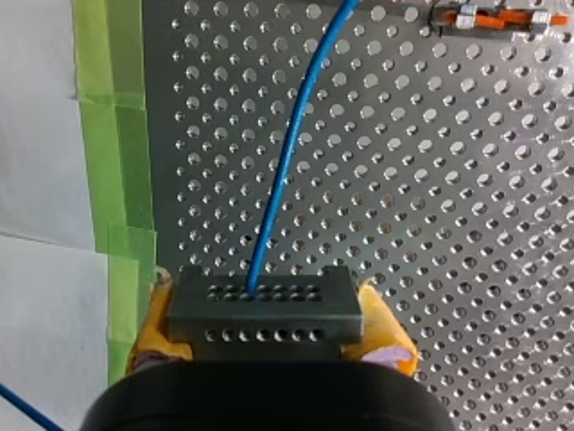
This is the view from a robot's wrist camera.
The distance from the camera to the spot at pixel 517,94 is 13.7 in.
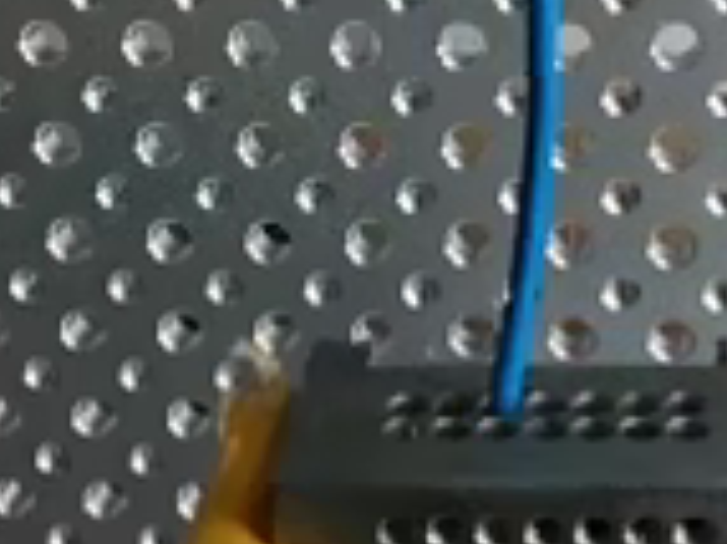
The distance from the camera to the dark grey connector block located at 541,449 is 4.6 in.
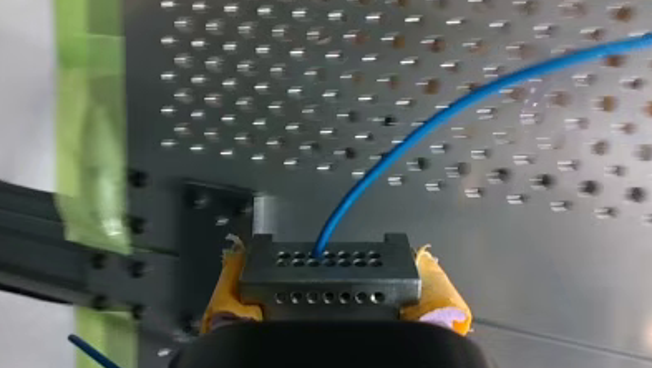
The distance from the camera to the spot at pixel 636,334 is 9.6 in.
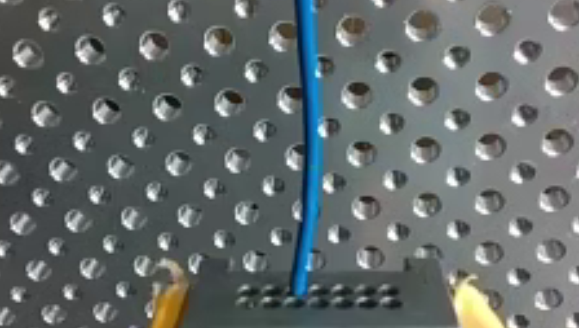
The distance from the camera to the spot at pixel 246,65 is 9.4 in.
